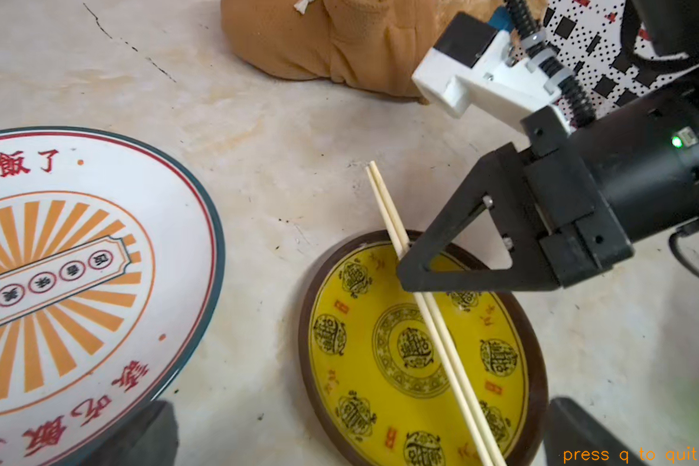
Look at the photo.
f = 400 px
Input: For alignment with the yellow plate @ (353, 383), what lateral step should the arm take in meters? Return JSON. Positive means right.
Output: {"right_m": -0.002}
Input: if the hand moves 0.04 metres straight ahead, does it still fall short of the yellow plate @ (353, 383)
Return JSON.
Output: {"value": true}
